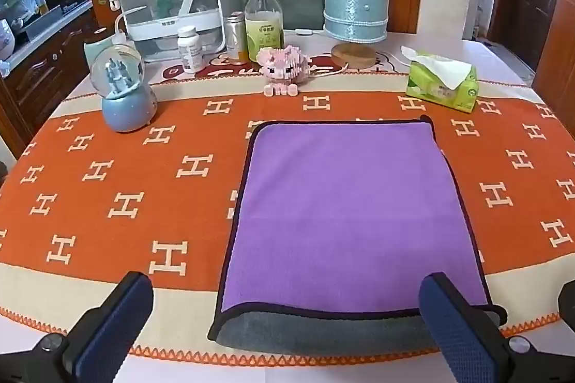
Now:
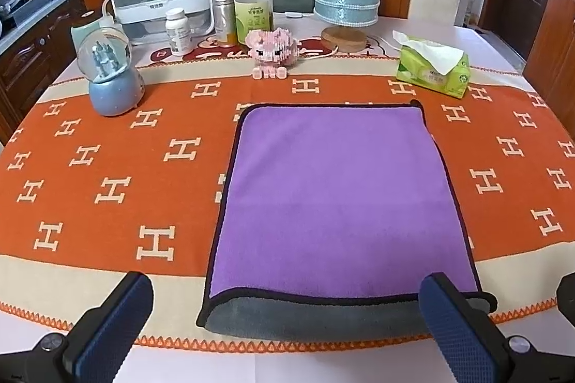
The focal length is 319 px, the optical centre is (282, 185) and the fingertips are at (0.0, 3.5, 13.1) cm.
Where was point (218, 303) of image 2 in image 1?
[230, 317]
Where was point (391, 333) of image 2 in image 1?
[401, 347]
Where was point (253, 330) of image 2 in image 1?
[264, 344]
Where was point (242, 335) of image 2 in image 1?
[253, 349]
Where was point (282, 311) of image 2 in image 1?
[293, 326]
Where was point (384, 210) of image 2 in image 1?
[395, 225]
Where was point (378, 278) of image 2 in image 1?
[388, 293]
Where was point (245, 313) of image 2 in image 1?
[256, 327]
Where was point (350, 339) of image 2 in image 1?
[360, 353]
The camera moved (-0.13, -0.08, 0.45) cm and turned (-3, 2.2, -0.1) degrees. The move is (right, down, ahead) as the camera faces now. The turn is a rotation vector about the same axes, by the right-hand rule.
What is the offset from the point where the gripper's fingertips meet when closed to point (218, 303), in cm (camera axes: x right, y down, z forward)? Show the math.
Match in image 1: (230, 317)
Lens distortion: small
Corrected for the turn = (230, 317) rotated by (3, -2.2, 0.1) degrees = (218, 299)
Disparity in y = 299 − 303 = -4 px, too small to triangulate
Depth ≈ 26.8 cm
Right of the camera ≈ -5.7 cm
Down from the camera ≈ 10.6 cm
From the fingertips = (right, down, depth) − fingertips = (-5.7, 10.6, 26.8) − (0.0, 3.5, 13.1) = (-5.7, 7.1, 13.7) cm
Would closing now pinch that exact spot? no
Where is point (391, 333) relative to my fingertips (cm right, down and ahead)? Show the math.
Match in image 1: (401, 347)
Lens distortion: too large to triangulate
Depth ≈ 26.0 cm
Right of the camera ≈ 10.1 cm
Down from the camera ≈ 13.8 cm
From the fingertips = (right, down, depth) − fingertips = (10.1, 13.8, 26.0) − (0.0, 3.5, 13.1) = (10.1, 10.3, 12.9) cm
Would closing now pinch that exact spot? no
